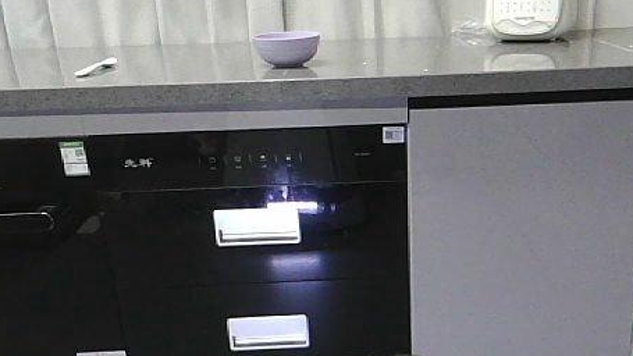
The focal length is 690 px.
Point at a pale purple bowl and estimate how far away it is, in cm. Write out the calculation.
Pixel: (294, 47)
Edge pixels: (256, 48), (316, 48)
Size in the image = 316 - 256 = 60 px
Physical size ≈ 11.4 cm
Depth = focal length * physical size / size in the image = 690 * 11.4 / 60 = 131.1 cm
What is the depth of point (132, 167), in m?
1.290
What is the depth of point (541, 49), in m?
1.477
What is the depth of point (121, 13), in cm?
178.2
